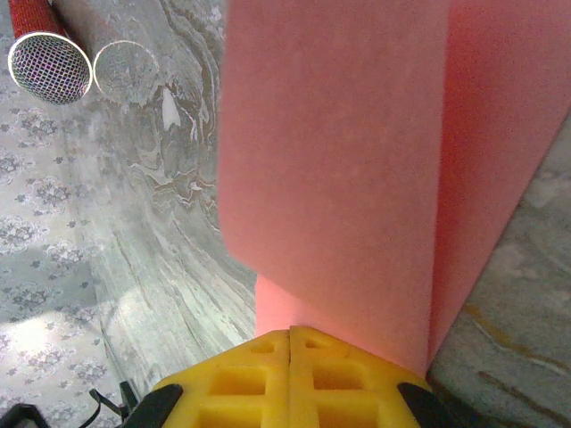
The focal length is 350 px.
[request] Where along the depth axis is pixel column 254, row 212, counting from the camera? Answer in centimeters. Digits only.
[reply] 10.5
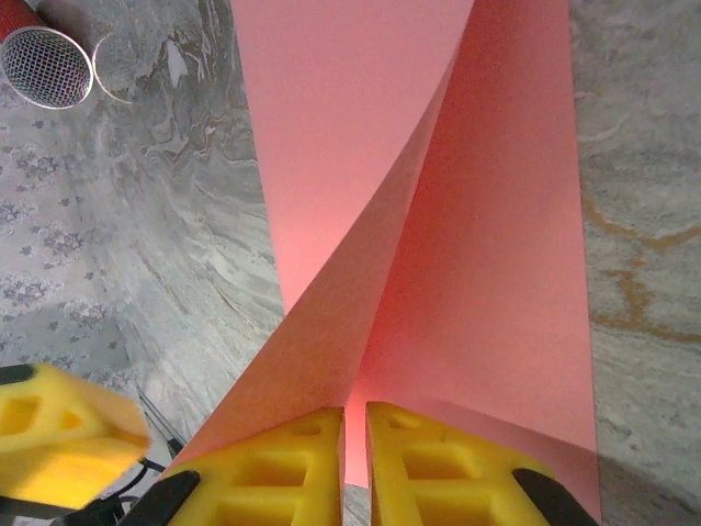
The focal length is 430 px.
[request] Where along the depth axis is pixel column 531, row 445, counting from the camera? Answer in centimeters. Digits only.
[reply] 9.2
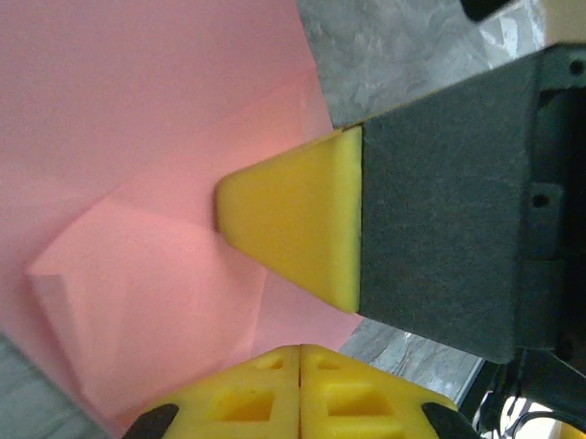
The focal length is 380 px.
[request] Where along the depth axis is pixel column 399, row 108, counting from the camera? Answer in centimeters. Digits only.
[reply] 6.6
